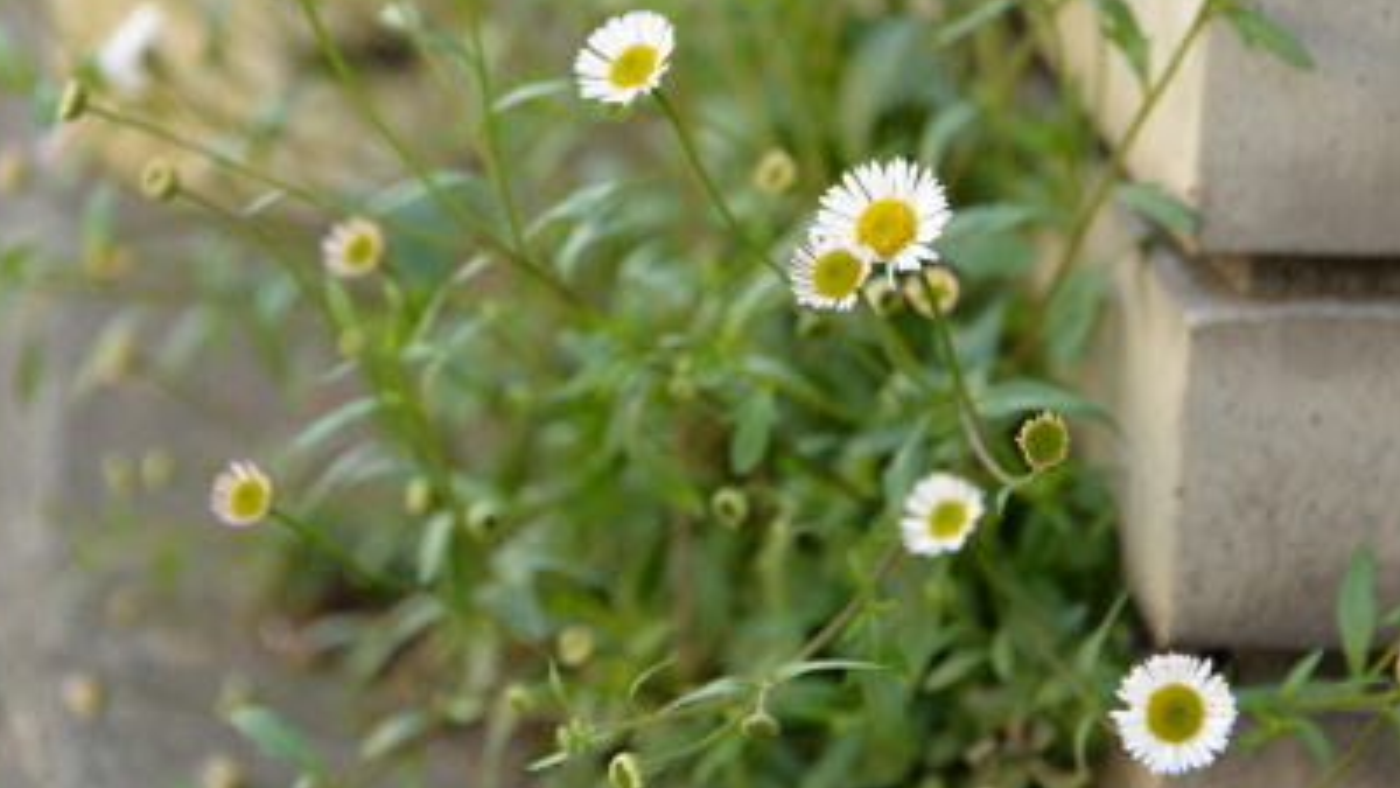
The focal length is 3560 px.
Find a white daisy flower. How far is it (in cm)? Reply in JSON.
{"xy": [1174, 712], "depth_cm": 52.9}
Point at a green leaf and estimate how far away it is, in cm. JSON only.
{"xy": [1037, 401], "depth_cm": 57.1}
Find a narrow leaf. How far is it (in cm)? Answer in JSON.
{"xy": [1359, 611], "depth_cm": 55.4}
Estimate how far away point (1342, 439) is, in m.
0.583
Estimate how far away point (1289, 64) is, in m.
0.569
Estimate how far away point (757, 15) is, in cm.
75.4
